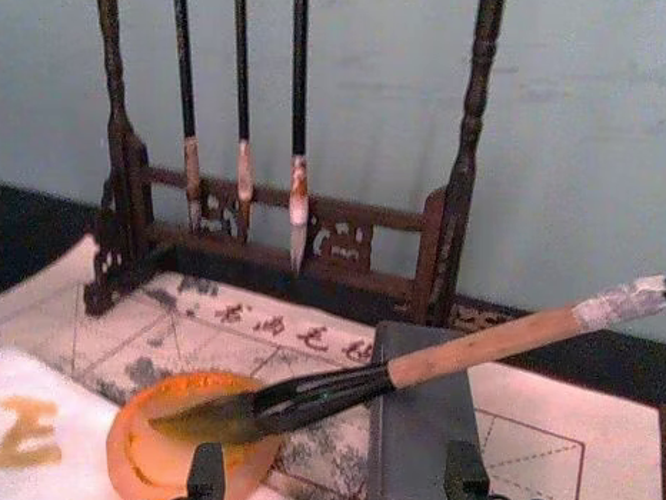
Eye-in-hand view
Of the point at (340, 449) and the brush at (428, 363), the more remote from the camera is the point at (340, 449).
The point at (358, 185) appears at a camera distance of 49.4 cm.
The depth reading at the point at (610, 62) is 38.0 cm.
